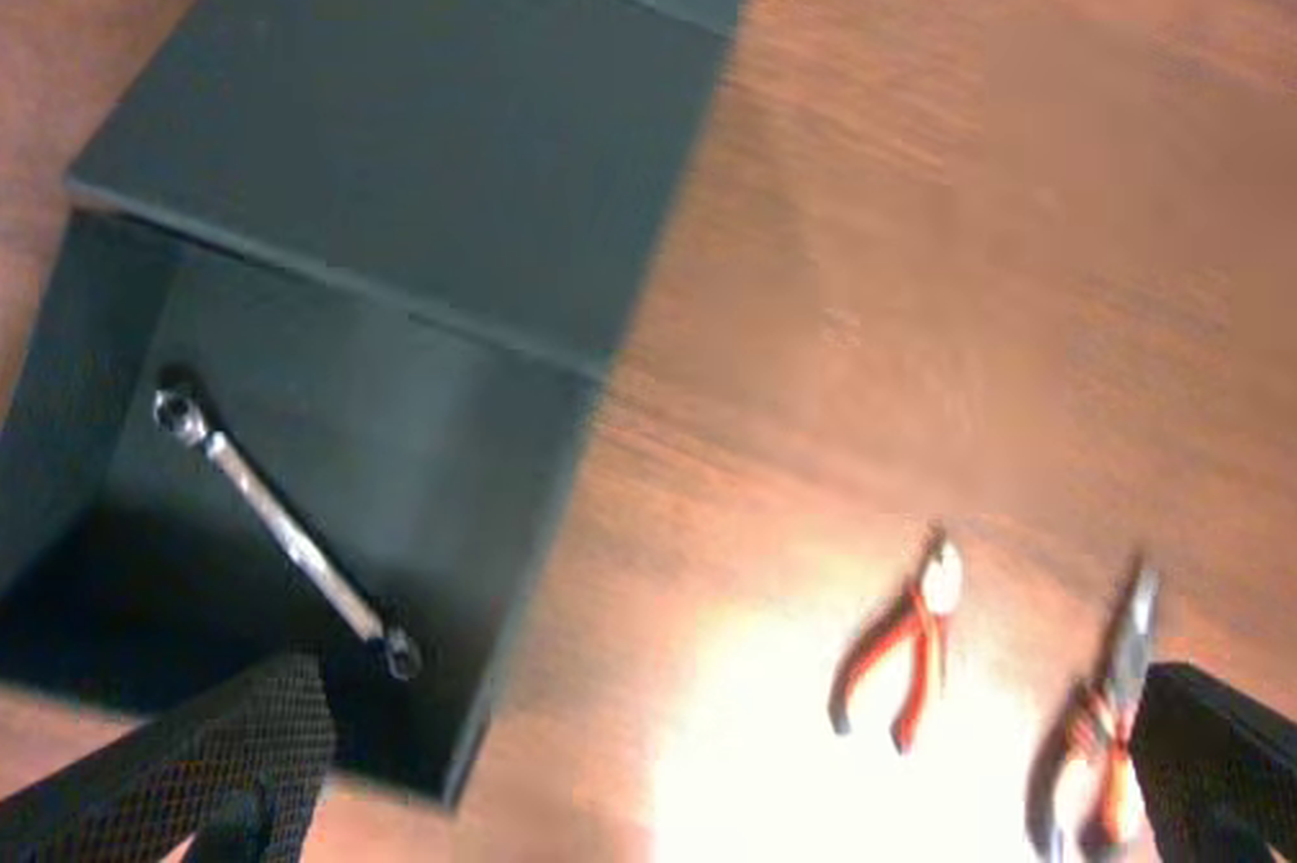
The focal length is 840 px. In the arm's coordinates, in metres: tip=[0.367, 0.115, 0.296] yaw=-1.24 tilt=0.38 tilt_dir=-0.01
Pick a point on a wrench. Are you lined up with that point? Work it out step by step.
Wrench: at (186, 422)
Spot straight below the gripper: (648, 427)
Offset right in the image ≈ -0.206 m
Offset up in the image ≈ 0.004 m
Image right, in the arm's axes = (cos(yaw), sin(yaw)) = (cos(-1.24), sin(-1.24)) = (0.325, -0.946)
Image up, in the arm's axes = (-sin(yaw), cos(yaw)) = (0.946, 0.325)
Move = offset right × image right + offset up × image up = -0.206 × (0.325, -0.946) + 0.004 × (0.946, 0.325) = (-0.063, 0.196) m
Target = tip + move = (0.367, 0.115) + (-0.063, 0.196) = (0.304, 0.311) m
Distance to move = √((-0.063)² + 0.196²) = 0.206 m
Lined up (within 0.02 m)? 0.206 ≥ 0.02, so no
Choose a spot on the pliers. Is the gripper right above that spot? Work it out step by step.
Pliers: at (918, 617)
Spot straight below the gripper: (648, 427)
Offset right in the image ≈ 0.135 m
Offset up in the image ≈ -0.099 m
Image right, in the arm's axes = (cos(yaw), sin(yaw)) = (cos(-1.24), sin(-1.24)) = (0.325, -0.946)
Image up, in the arm's axes = (-sin(yaw), cos(yaw)) = (0.946, 0.325)
Move = offset right × image right + offset up × image up = 0.135 × (0.325, -0.946) + (-0.099) × (0.946, 0.325) = (-0.050, -0.160) m
Target = tip + move = (0.367, 0.115) + (-0.050, -0.160) = (0.317, -0.045) m
Distance to move = √((-0.050)² + (-0.160)²) = 0.168 m
Lined up (within 0.02 m)? 0.168 ≥ 0.02, so no
